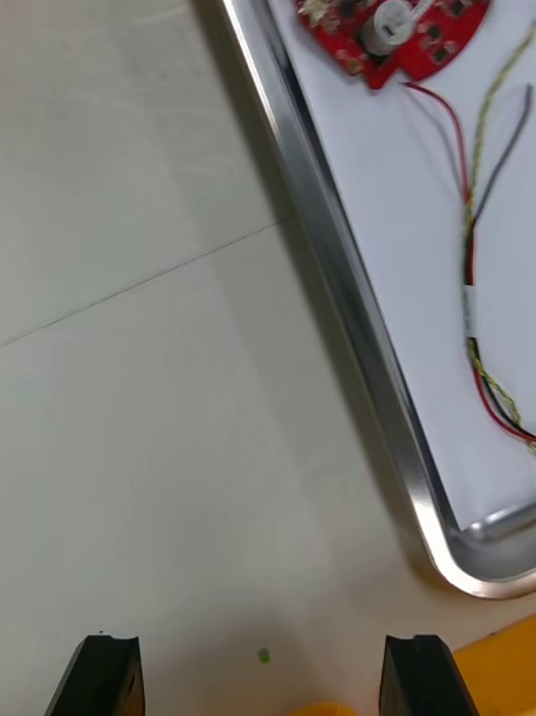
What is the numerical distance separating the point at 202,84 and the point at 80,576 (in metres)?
0.225

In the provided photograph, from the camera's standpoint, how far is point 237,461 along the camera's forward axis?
0.249 meters

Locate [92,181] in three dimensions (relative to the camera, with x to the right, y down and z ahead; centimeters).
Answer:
(-7.4, -7.3, 23.0)

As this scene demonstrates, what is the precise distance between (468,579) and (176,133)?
0.782 feet

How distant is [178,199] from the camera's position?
234mm

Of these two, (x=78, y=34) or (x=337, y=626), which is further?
(x=337, y=626)

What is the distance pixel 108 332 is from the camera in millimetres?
237

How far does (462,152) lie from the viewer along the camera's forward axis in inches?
9.69

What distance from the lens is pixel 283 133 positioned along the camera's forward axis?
0.771ft

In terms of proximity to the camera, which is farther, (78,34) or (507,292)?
(507,292)

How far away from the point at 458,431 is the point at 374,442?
0.042 m

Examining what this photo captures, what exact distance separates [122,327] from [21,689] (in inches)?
7.16

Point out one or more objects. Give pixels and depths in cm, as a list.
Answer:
- round red circuit board (385,6): 22.3 cm
- matte bench (111,364): 23.9 cm
- metal tray (355,323): 24.0 cm

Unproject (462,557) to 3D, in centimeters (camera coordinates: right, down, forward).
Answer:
(9.3, 9.5, 25.2)

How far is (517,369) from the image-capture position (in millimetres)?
258

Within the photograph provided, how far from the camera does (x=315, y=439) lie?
251 mm

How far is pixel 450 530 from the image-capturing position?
0.844 ft
